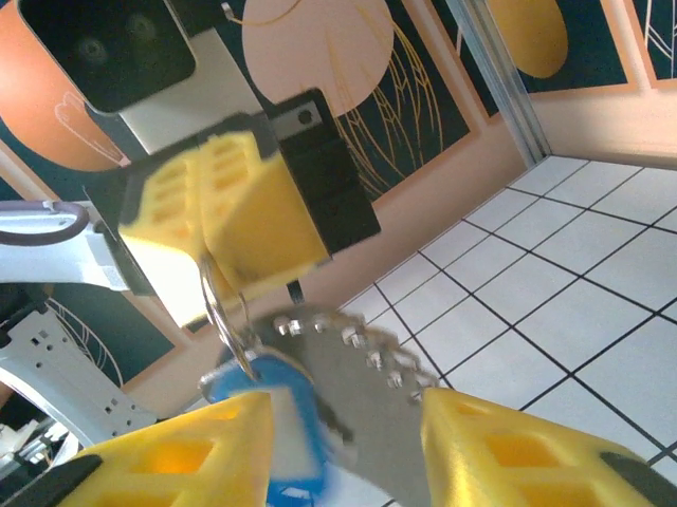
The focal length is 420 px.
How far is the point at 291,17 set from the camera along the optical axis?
2.225 ft

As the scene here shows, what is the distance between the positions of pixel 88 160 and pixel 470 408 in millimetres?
765

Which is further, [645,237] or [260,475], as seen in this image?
[645,237]

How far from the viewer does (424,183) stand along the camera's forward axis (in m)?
0.80

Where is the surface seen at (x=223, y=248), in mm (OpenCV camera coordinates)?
(-27, -2, 98)

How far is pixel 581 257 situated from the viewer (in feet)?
1.69

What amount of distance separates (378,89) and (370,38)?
8.3cm

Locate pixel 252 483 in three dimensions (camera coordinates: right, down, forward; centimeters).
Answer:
(-1.6, 4.2, 7.6)

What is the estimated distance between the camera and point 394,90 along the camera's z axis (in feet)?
2.43

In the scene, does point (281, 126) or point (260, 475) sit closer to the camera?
point (260, 475)

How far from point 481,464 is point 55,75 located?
2.605ft

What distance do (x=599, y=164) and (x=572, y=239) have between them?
18.4cm

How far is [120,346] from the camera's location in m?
0.79

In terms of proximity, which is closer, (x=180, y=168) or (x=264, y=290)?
(x=264, y=290)

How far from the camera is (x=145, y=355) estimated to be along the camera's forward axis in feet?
2.62

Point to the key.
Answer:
(278,424)

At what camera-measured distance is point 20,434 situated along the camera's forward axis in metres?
1.15

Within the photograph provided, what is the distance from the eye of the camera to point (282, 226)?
4.40 inches
